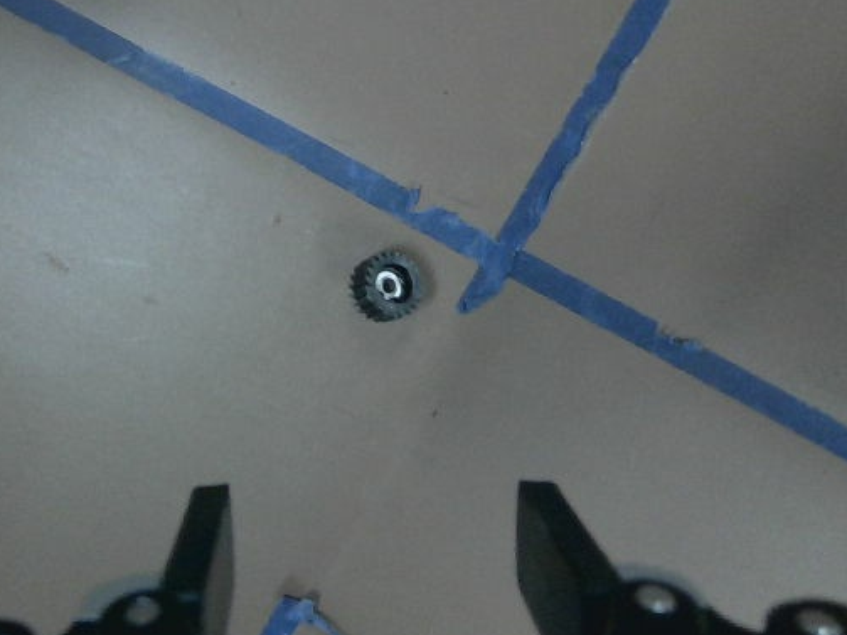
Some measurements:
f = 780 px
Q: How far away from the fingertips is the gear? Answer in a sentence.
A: It's 10.7 centimeters.
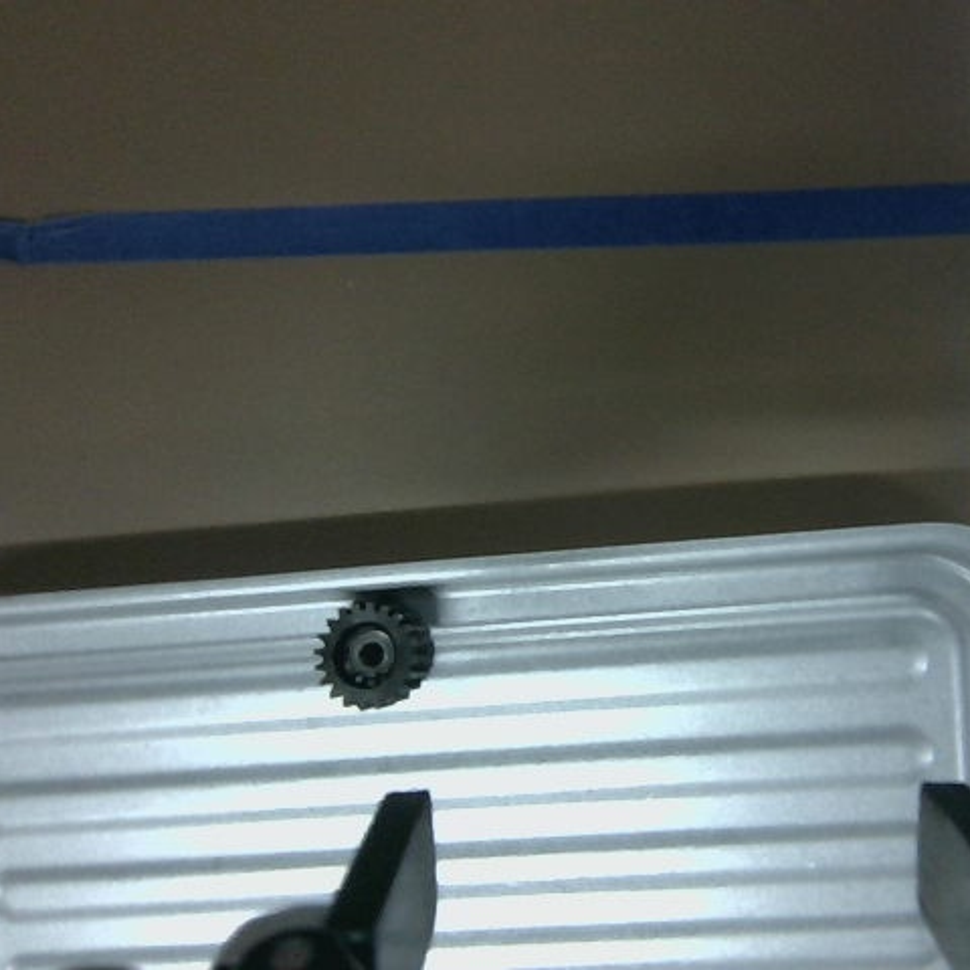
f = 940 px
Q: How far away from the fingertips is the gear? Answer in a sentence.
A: It's 6.9 centimeters.
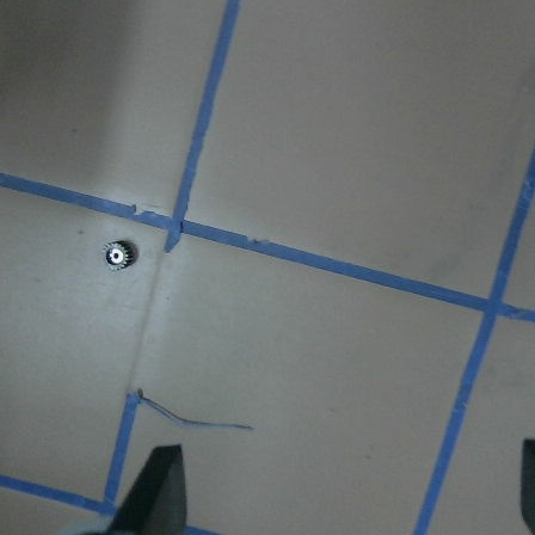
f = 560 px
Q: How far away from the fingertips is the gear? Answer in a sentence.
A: It's 31.1 centimeters.
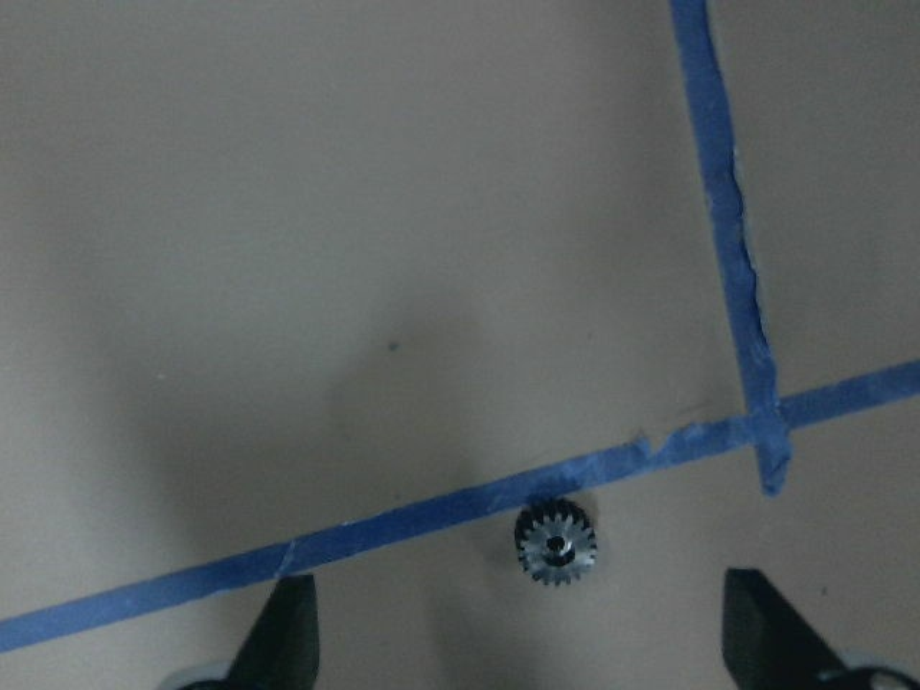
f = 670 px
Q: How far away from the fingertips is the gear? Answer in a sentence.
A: It's 2.4 centimeters.
